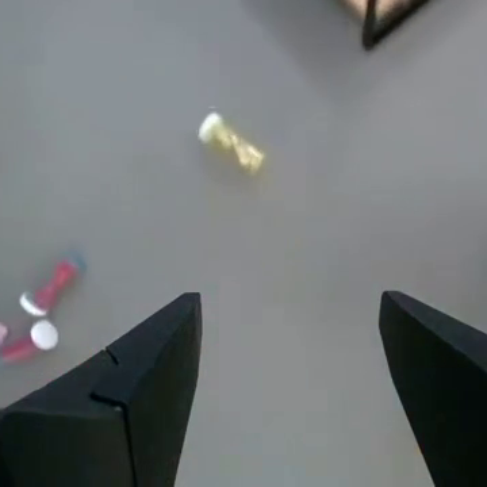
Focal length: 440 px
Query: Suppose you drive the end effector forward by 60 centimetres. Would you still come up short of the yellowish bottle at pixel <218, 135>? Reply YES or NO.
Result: NO
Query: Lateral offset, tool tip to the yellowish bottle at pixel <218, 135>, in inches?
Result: Around 1.9 inches to the left.
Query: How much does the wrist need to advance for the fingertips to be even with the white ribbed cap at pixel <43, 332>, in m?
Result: The white ribbed cap at pixel <43, 332>: 0.256 metres.
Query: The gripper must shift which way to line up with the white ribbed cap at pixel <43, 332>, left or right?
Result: Going by the photo, left.
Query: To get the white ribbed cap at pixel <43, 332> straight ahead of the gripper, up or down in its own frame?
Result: It's down.
